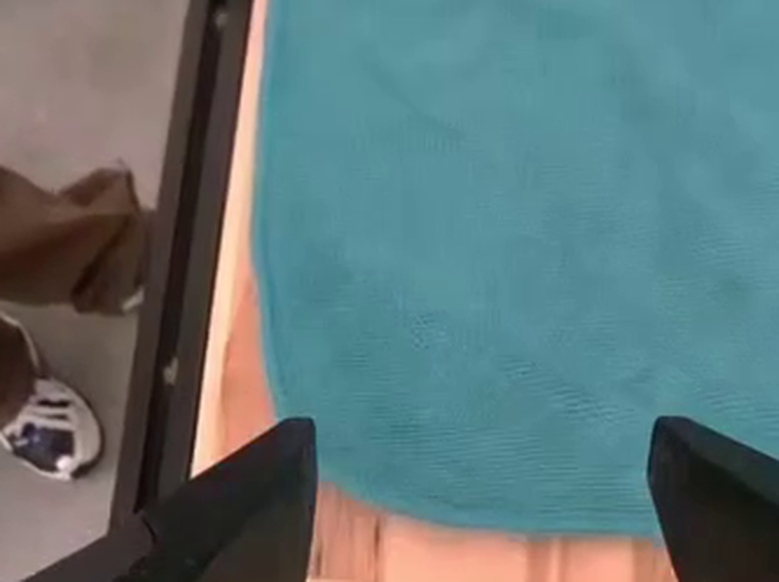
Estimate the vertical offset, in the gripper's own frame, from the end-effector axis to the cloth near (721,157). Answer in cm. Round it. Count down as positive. -3
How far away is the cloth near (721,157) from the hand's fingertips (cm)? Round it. 11
